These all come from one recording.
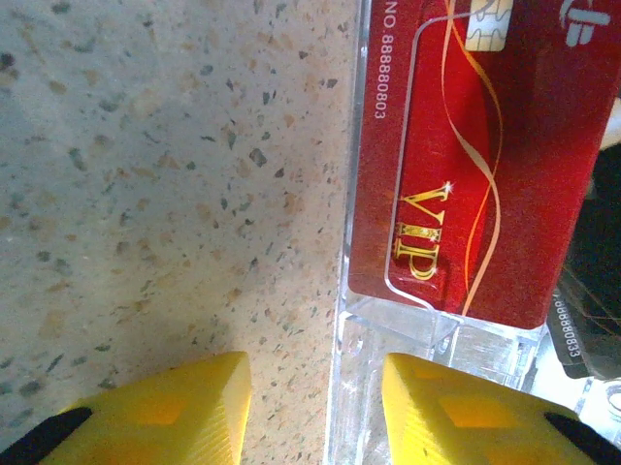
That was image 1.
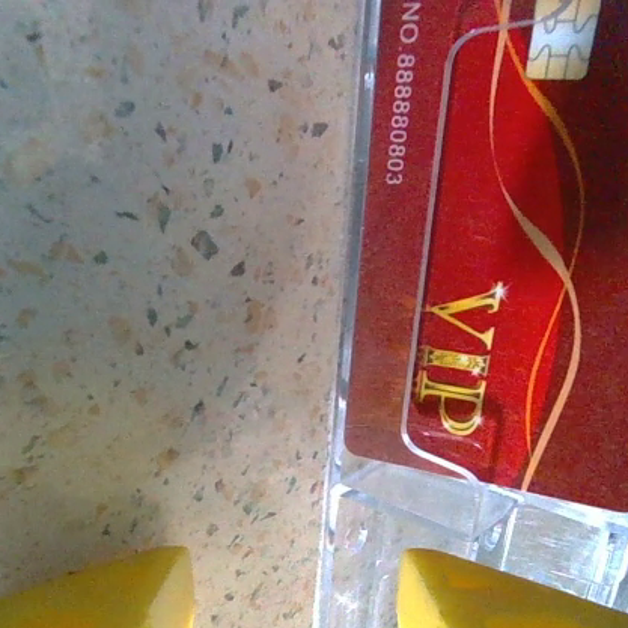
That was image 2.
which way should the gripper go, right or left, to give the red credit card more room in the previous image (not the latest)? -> Left.
